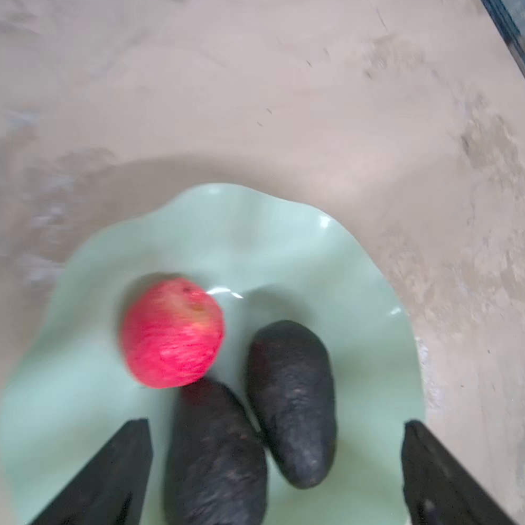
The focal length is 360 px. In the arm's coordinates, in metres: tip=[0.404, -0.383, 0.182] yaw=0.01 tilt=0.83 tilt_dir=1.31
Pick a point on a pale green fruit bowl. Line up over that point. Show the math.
Pale green fruit bowl: at (273, 257)
Going straight down, the gripper lands at: (210, 404)
Gap right in the image ≈ 0.041 m
Gap up in the image ≈ 0.087 m
Image right, in the arm's axes = (cos(yaw), sin(yaw)) = (cos(0.01), sin(0.01)) = (1.000, 0.010)
Image up, in the arm's axes = (-sin(yaw), cos(yaw)) = (-0.010, 1.000)
Move = gap right × image right + gap up × image up = 0.041 × (1.000, 0.010) + 0.087 × (-0.010, 1.000) = (0.040, 0.087) m
Goal = tip + move = (0.404, -0.383) + (0.040, 0.087) = (0.444, -0.296) m
Distance to move = √(0.040² + 0.087²) = 0.096 m
Already lined up (within 0.02 m)? 0.096 ≥ 0.02, so no
